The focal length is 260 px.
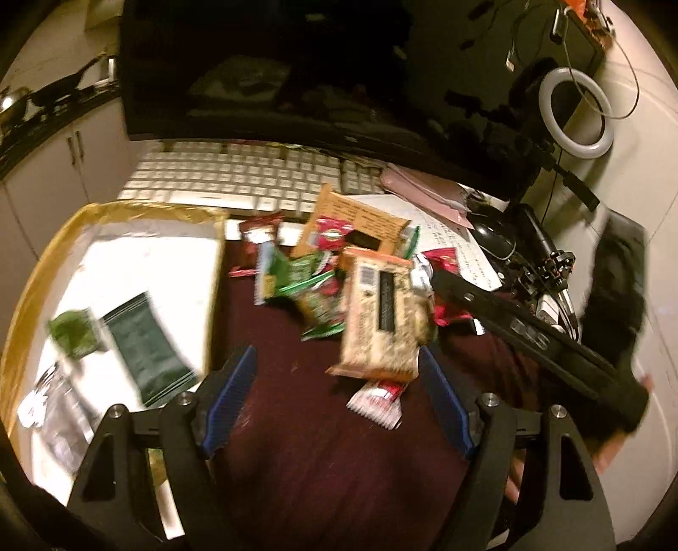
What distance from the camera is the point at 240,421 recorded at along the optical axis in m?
0.150

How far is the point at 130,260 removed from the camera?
0.654 ft

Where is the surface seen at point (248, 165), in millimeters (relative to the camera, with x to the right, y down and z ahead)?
(-111, -144, 293)

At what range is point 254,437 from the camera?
0.146 metres

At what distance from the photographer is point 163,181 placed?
0.804 ft

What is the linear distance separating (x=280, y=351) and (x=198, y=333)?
67 millimetres

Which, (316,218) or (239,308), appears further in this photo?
(316,218)

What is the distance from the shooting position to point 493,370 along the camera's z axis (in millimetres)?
224

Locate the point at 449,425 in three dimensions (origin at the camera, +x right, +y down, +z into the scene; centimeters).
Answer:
(3.8, 5.0, 7.3)

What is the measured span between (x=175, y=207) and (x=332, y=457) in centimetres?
26.0

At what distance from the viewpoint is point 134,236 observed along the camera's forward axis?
0.710ft

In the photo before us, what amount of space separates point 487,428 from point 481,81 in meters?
0.402

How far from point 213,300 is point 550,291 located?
43.6cm

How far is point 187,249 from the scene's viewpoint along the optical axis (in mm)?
227

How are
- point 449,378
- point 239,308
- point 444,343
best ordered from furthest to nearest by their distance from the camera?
point 444,343 > point 239,308 > point 449,378

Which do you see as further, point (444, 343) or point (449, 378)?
point (444, 343)

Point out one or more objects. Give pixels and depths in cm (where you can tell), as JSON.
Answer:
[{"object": "keyboard", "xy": [237, 178], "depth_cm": 27.7}, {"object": "dark maroon tabletop", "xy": [305, 458], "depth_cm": 14.5}, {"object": "gold tray", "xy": [110, 212]}, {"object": "gold-rimmed tray", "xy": [38, 271]}]

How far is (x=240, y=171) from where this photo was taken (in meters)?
0.282
